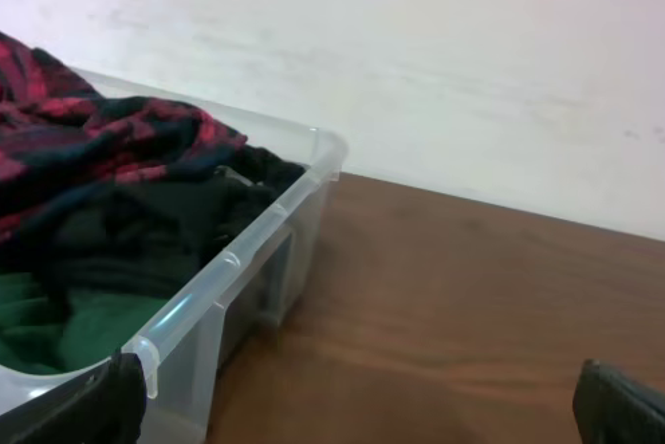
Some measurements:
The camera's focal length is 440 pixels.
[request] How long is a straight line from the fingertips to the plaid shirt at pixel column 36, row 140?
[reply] approx 20.9cm
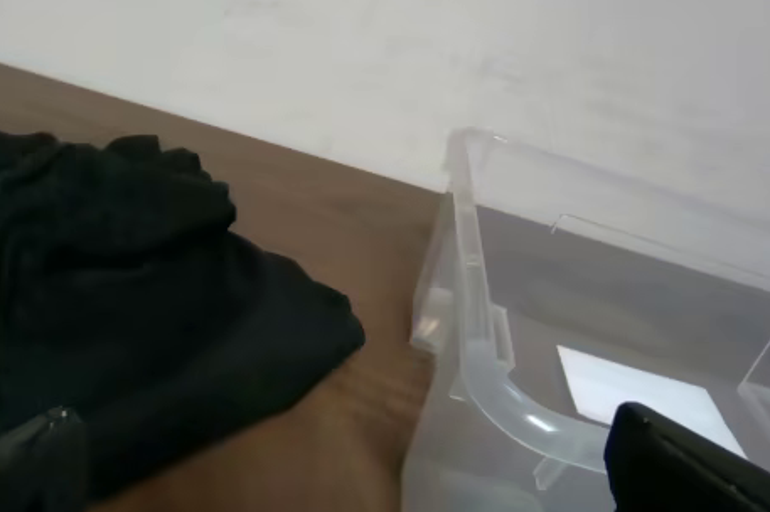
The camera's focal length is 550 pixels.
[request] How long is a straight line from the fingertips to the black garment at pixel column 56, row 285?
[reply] approx 21.6cm
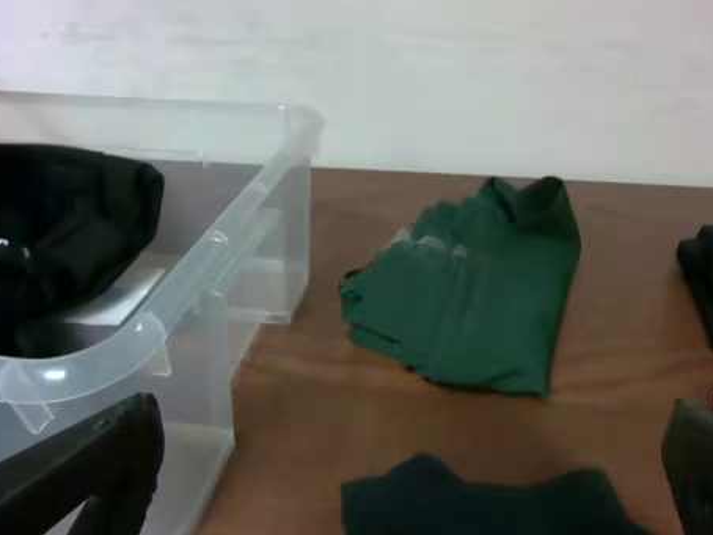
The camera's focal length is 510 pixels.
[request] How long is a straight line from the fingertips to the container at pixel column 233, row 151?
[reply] approx 34.0cm
